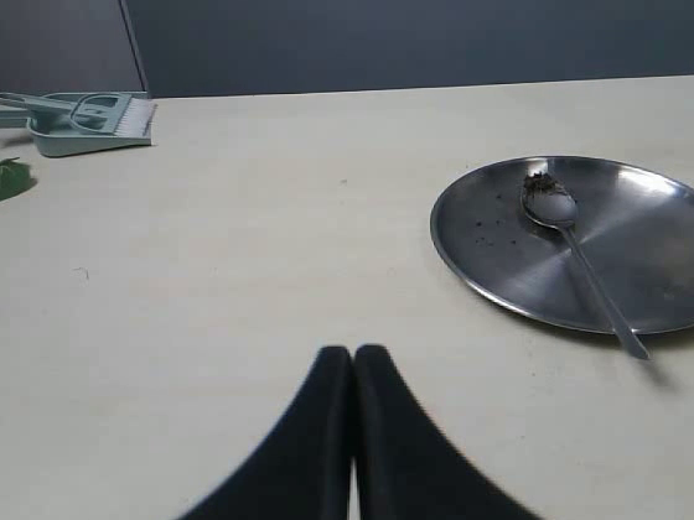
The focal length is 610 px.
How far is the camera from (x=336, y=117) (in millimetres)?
617

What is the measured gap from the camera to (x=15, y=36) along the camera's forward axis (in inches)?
38.35

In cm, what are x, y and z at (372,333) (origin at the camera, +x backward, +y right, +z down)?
(-37.1, 1.5, 4.4)

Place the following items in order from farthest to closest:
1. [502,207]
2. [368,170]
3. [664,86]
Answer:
[664,86], [368,170], [502,207]

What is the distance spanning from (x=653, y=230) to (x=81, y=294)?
393 millimetres

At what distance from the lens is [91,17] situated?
3.118ft

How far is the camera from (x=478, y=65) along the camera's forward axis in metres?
0.952

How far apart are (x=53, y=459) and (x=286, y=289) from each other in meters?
0.164

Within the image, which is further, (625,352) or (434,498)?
(625,352)

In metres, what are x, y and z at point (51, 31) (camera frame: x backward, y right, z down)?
(-0.966, -0.472, -0.366)

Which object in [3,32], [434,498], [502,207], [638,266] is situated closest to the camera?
[434,498]

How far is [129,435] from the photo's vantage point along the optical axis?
1.060ft

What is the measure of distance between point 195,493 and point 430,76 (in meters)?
0.812

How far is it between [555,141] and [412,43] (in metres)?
0.460

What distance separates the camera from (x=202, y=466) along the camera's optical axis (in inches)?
12.06

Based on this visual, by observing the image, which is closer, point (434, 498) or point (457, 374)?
point (434, 498)

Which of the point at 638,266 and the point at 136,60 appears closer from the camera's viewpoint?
the point at 638,266

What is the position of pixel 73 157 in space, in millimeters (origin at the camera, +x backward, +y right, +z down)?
(-574, -257, -97)

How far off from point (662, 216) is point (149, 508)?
0.372 meters

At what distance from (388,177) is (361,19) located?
1.648 feet

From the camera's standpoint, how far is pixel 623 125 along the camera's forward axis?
56.7 centimetres

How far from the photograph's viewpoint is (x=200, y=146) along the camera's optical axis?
57.8 centimetres

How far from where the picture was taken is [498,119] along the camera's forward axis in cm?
59.2
